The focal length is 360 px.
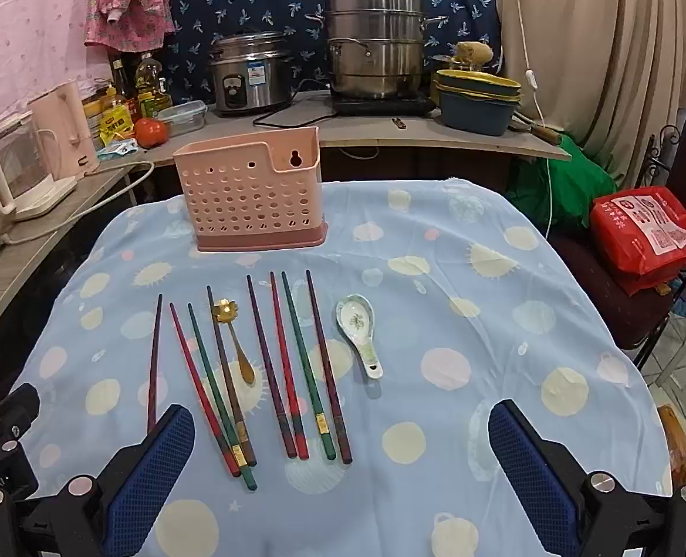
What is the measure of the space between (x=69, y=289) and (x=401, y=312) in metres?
0.487

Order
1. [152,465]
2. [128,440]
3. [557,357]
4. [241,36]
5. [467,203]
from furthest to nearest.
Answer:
1. [241,36]
2. [467,203]
3. [557,357]
4. [128,440]
5. [152,465]

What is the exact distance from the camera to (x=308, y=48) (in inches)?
44.53

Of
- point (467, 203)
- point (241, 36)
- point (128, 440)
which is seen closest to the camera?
point (128, 440)

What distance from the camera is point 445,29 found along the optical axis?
1.005 meters

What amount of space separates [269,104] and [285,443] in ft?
3.320

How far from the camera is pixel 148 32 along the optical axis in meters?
0.947

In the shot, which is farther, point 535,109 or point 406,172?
point 535,109

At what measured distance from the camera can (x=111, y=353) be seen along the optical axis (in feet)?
1.133

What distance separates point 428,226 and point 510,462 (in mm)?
424

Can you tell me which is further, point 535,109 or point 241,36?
point 535,109

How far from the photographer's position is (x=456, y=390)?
0.967 feet

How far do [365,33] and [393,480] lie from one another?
958 millimetres

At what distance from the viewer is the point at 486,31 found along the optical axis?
956 mm

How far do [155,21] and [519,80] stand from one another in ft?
4.186

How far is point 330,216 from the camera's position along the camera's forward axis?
1.766ft

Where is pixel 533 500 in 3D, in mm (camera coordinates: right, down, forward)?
(50, 56, 71)

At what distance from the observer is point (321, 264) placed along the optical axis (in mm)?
440

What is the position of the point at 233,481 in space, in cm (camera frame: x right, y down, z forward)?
(-8.6, 15.6, 24.0)

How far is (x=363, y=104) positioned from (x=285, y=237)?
0.609 metres

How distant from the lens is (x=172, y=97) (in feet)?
4.093

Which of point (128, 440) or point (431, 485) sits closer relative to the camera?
point (431, 485)

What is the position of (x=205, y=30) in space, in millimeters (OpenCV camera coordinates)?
(-502, -930, 1043)
